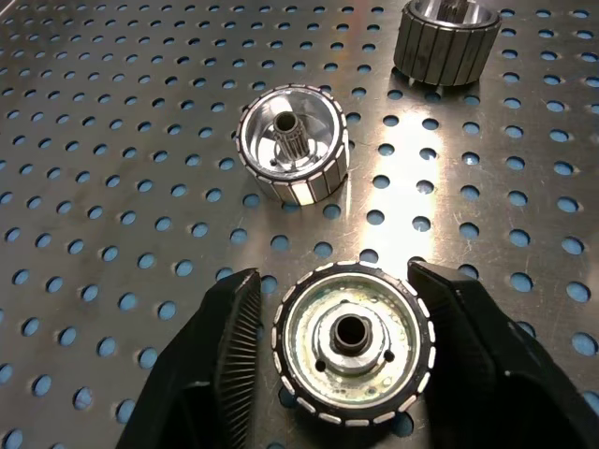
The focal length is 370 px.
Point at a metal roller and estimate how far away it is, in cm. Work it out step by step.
Position in the image: (445, 37)
Opposite edges: (399, 32), (489, 50)
Apparent size = √((489 − 399)² + (50 − 32)²) = 92 px
Real size ≈ 3.5 cm
Distance from the camera = focal length × real size ÷ apparent size = 370 × 3.5 ÷ 92 = 14.1 cm
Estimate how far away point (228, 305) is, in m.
0.090
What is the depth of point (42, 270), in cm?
13.0
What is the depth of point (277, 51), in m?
0.176
